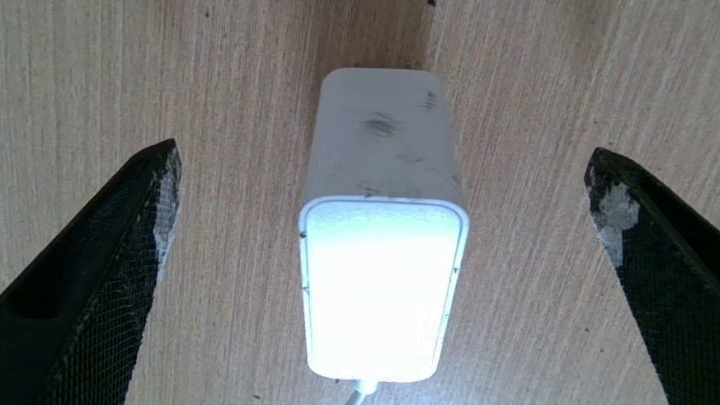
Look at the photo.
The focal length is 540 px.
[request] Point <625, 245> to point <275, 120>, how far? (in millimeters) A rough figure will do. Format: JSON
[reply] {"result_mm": 81}
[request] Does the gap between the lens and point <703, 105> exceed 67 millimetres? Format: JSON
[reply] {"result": true}
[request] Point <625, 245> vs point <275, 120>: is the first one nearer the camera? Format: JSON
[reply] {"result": true}
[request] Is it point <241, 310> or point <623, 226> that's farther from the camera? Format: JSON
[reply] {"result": "point <241, 310>"}
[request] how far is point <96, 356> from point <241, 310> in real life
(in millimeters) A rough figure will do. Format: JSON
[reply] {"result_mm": 74}
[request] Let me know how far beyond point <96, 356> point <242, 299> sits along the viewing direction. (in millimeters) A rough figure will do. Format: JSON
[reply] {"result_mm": 72}
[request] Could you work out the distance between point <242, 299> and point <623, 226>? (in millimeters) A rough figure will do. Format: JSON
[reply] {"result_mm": 96}
